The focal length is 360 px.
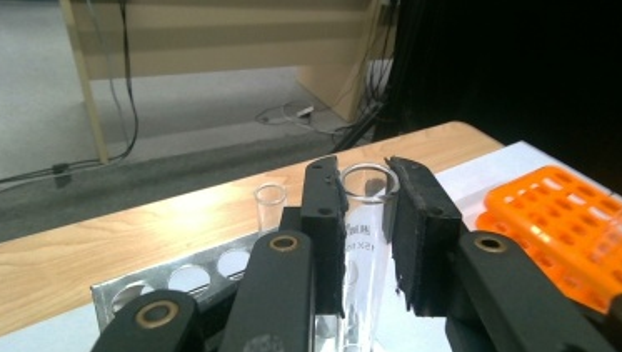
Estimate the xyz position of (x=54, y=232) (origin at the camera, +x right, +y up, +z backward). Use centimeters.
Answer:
(-20.8, -4.6, -29.8)

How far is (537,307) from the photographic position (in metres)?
0.054

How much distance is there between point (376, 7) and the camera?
1571 millimetres

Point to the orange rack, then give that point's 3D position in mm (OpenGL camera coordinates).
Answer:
(574,226), at (216, -41, -285)

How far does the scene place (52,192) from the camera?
4.221 feet

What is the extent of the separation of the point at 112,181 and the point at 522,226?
4.662ft

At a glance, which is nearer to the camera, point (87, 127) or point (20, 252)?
point (20, 252)

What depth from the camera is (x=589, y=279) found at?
24.5 cm

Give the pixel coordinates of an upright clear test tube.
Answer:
(366,259)

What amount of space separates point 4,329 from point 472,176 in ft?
1.425

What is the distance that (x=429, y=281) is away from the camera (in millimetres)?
82

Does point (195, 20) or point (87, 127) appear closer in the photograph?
point (195, 20)

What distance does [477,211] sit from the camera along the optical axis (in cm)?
36.1

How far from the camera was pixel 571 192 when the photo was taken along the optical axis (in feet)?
1.060

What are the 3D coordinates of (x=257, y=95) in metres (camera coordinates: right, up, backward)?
(-0.304, 0.459, -2.097)

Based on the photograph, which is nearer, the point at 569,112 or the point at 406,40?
the point at 569,112

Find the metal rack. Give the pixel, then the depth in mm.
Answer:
(180, 279), 170 mm

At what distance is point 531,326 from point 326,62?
5.588 feet

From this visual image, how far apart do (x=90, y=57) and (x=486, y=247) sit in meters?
1.417

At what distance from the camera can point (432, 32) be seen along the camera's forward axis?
49.75 inches
